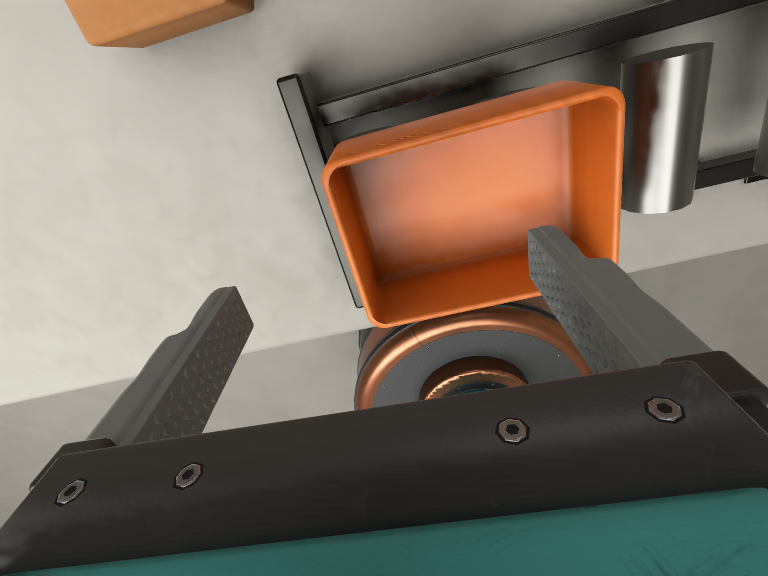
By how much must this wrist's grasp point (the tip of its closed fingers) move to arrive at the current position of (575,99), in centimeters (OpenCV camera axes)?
(8.4, -7.9, 1.8)

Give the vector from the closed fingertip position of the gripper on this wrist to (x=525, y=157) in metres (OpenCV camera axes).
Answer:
(0.084, -0.074, 0.080)

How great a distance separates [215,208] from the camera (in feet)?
1.13

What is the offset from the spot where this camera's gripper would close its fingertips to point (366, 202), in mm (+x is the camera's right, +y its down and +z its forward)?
(-10, -50, 94)

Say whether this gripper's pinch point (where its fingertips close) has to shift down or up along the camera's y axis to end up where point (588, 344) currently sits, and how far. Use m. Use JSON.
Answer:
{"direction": "down", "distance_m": 0.018}

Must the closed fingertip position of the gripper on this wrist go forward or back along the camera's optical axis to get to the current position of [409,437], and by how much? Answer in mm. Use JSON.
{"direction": "back", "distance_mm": 93}

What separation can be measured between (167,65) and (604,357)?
33.8 cm

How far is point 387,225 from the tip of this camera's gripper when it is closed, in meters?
0.11

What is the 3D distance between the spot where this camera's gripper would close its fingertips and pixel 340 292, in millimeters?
237

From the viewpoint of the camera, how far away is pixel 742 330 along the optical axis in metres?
1.37

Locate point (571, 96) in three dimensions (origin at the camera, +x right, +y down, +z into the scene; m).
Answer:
(0.081, -0.083, 0.171)

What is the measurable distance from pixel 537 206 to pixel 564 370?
745mm

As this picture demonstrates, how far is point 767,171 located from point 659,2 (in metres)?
0.13

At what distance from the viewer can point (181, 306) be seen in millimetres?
395

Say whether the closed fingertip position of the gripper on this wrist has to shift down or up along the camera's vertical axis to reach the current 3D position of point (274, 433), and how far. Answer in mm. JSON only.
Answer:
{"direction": "down", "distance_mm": 27}

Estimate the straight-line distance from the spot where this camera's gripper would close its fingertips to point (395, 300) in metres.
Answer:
0.10

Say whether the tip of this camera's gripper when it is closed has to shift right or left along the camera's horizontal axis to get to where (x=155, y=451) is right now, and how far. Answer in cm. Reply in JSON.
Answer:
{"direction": "left", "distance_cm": 3.8}

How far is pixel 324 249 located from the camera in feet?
1.19

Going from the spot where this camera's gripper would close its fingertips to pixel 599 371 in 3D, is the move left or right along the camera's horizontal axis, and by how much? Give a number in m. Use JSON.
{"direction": "right", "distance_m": 0.055}

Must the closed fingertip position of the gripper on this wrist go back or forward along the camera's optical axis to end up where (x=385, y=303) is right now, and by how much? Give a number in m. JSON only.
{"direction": "forward", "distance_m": 0.097}
